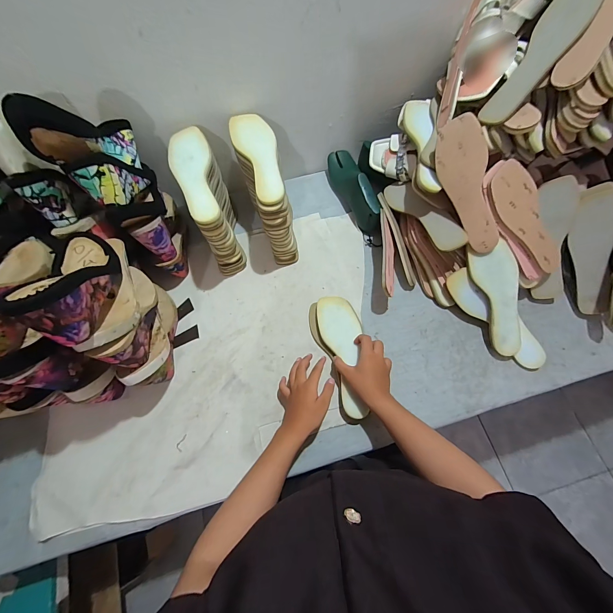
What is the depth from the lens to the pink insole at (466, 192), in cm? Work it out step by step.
Opposite edges: (461, 114), (480, 254)
Real span across the line of sight ≈ 26.7 cm
Span in the image = √((480 − 461)² + (254 − 114)²) = 141 px
Focal length ≈ 280 px
Depth = focal length × real span / span in the image = 280 × 26.7 / 141 = 53.0 cm
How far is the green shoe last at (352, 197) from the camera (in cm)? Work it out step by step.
Opposite edges: (328, 155), (378, 231)
Real span across the line of sight ≈ 22.9 cm
Span in the image = √((378 − 328)² + (231 − 155)²) = 91 px
Depth = focal length × real span / span in the image = 280 × 22.9 / 91 = 70.5 cm
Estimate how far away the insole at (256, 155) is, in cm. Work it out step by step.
Opposite edges: (242, 114), (276, 203)
Real span across the line of sight ≈ 18.7 cm
Span in the image = √((276 − 242)² + (203 − 114)²) = 95 px
Depth = focal length × real span / span in the image = 280 × 18.7 / 95 = 55.1 cm
